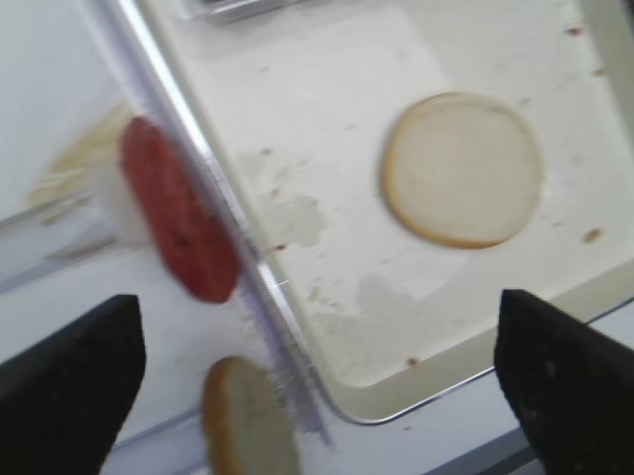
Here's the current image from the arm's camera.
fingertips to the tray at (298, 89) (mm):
176
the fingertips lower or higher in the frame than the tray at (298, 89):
lower
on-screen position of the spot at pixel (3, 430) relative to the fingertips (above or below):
below
